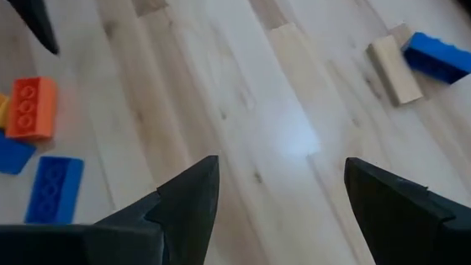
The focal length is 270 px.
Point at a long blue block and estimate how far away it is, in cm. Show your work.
Position in the image: (435, 57)
Endpoints: (405, 45), (470, 72)
Apparent size = √((470 − 405)² + (72 − 45)²) = 70 px
Physical size ≈ 6.6 cm
Distance = focal length × physical size / apparent size = 270 × 6.6 / 70 = 25.5 cm
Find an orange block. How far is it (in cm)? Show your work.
Position in the image: (33, 103)
Endpoints: (28, 139), (37, 77)
Apparent size = √((37 − 28)² + (139 − 77)²) = 63 px
Physical size ≈ 6.8 cm
Distance = focal length × physical size / apparent size = 270 × 6.8 / 63 = 29.1 cm
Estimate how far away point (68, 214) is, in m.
0.266
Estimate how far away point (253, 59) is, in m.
0.311
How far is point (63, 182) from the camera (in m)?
0.265
